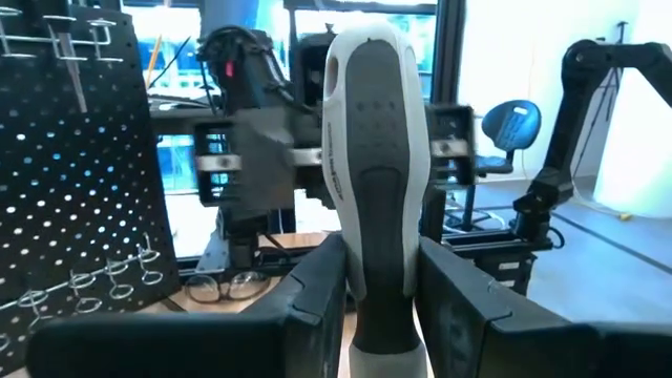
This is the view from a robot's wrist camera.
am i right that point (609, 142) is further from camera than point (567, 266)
Yep
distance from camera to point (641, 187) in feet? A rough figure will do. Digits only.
9
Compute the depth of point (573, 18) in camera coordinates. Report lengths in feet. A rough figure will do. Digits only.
9
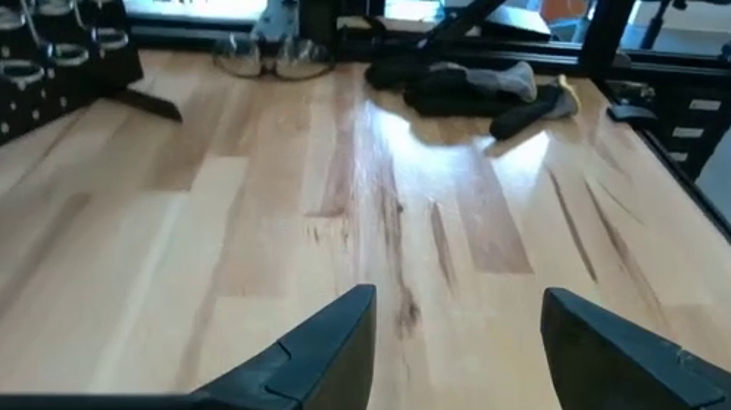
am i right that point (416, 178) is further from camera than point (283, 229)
Yep
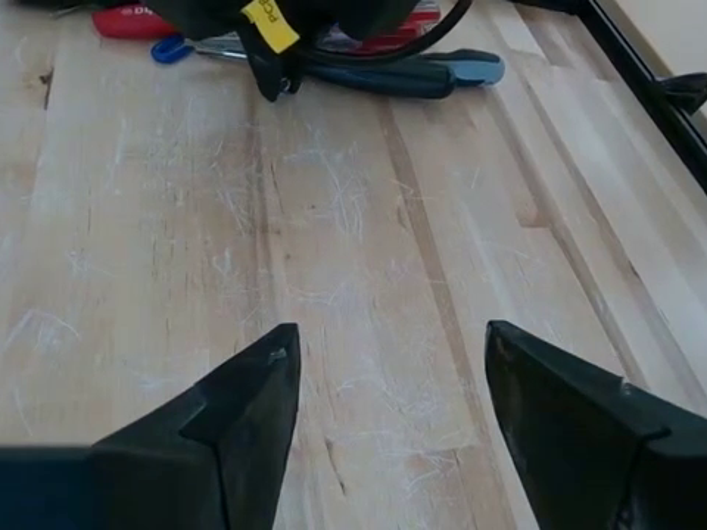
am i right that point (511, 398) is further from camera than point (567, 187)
Nope
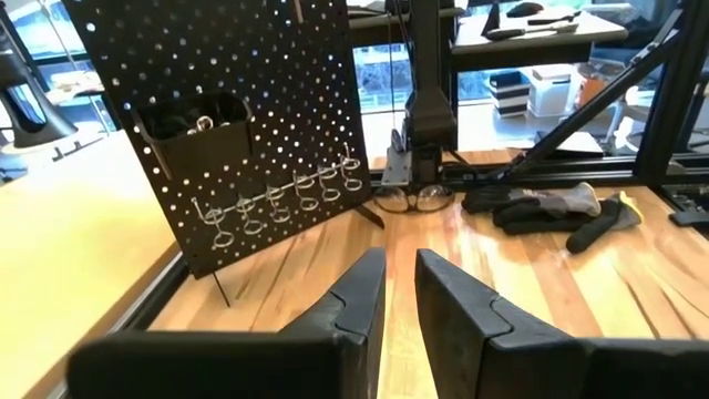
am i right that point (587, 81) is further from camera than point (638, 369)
Yep
